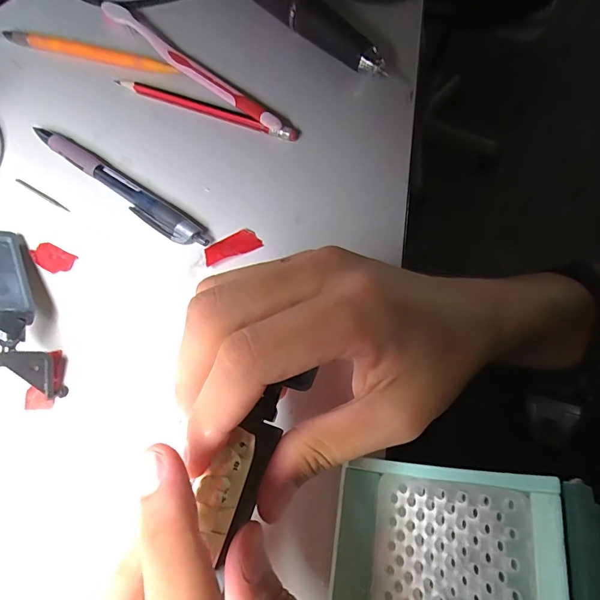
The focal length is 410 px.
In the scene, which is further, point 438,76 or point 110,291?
point 438,76

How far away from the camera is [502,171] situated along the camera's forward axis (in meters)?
1.424

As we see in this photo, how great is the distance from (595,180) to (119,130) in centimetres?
198.5

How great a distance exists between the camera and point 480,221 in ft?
4.747

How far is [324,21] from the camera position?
291 mm

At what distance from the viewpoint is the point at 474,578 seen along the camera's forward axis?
0.471 feet

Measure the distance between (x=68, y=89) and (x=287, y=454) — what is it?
0.291m

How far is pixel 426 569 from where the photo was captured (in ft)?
0.513

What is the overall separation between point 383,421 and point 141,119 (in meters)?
0.250

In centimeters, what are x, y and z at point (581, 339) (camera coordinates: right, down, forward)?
(16.8, 2.3, 24.7)

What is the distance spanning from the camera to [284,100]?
28.4 centimetres

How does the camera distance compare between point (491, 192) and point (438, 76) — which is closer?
point (438, 76)

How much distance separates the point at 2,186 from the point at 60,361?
12.6 cm

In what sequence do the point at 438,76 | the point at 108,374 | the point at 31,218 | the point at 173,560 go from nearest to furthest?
the point at 173,560
the point at 108,374
the point at 31,218
the point at 438,76

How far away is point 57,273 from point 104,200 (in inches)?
2.01

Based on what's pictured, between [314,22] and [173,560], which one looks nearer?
[173,560]

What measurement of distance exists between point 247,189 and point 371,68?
0.126 metres

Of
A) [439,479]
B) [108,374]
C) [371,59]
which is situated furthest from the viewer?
[371,59]

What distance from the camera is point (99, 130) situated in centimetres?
27.5

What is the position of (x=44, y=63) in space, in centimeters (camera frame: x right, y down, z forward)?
(-18.3, -16.8, 29.5)

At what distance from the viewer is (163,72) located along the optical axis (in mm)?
290

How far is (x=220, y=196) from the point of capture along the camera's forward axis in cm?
25.4

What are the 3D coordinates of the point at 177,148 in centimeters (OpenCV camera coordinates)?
(-7.9, -9.8, 26.7)
